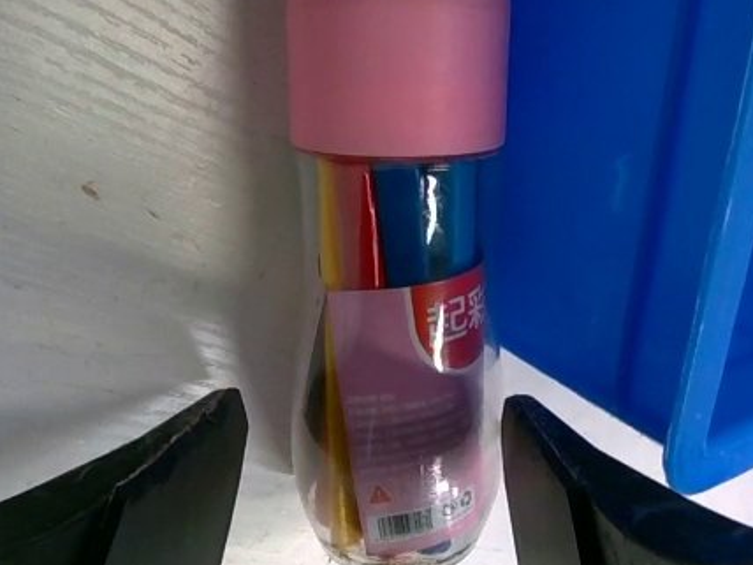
Looking at the image, the blue tray at x=731, y=201 is positioned relative to the pink cap at x=394, y=60 in this vertical direction: down.
The blue tray at x=731, y=201 is out of line with the gripper, and to fix that it must be moved in the image to the left.
The photo shows the pink cap at x=394, y=60, relative to the blue tray at x=731, y=201, on the left.
